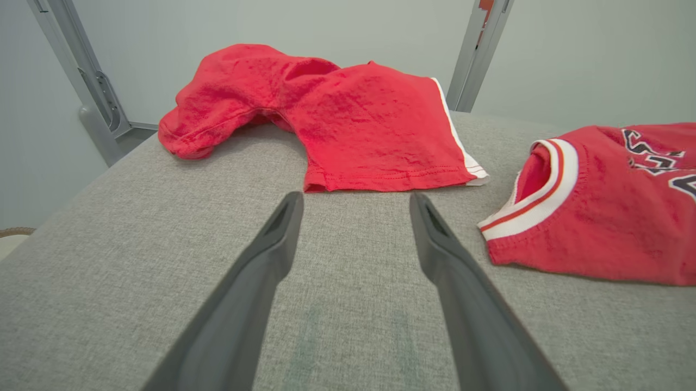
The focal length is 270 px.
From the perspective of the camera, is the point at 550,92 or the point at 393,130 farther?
the point at 550,92

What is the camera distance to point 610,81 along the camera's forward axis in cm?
57.1

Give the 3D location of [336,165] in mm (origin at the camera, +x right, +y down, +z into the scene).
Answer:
(-11, -20, 229)

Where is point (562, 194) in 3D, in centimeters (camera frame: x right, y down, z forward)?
(14.2, 0.4, 17.3)

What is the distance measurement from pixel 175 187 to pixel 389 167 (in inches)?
7.19

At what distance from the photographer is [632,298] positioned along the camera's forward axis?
163mm

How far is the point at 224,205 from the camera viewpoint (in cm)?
20.7

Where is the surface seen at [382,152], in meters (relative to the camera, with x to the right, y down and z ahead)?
(0.029, -0.031, 0.232)

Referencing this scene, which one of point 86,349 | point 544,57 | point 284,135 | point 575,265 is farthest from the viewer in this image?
point 544,57

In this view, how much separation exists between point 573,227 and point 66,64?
2.699 feet

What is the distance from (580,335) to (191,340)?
0.649ft

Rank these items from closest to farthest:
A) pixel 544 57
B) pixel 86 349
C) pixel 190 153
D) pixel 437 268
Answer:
pixel 437 268, pixel 86 349, pixel 190 153, pixel 544 57

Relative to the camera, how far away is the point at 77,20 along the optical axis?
2.110 ft

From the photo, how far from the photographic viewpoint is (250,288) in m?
0.074

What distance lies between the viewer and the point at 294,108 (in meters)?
0.243

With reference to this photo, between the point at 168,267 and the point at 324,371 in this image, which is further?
the point at 168,267

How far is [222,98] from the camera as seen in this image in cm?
25.2

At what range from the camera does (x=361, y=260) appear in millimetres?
175

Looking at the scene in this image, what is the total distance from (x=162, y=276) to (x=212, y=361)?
134 millimetres

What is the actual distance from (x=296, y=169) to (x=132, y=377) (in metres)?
0.171

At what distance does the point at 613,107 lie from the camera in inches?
23.79

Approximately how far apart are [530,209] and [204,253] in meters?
0.220

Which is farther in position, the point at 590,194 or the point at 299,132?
the point at 299,132
